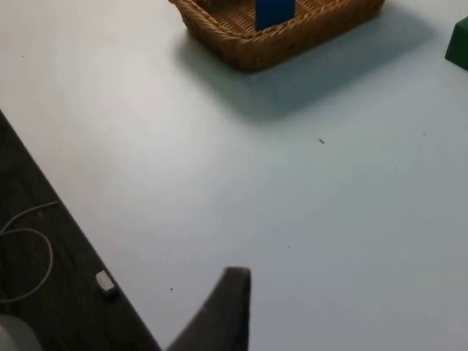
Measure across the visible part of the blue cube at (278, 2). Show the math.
Physical size ≈ 4.8 cm
Opposite edges: (256, 2), (295, 2)
Apparent size = 295 - 256 = 39 px
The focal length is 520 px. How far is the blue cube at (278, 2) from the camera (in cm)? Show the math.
Distance from the camera = focal length · physical size / apparent size = 520 · 4.8 / 39 = 64.0 cm
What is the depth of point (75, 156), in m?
0.532
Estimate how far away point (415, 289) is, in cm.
44.0
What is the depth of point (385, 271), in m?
0.450
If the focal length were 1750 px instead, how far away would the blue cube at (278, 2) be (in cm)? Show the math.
Distance from the camera = focal length · physical size / apparent size = 1750 · 4.8 / 39 = 215.4 cm
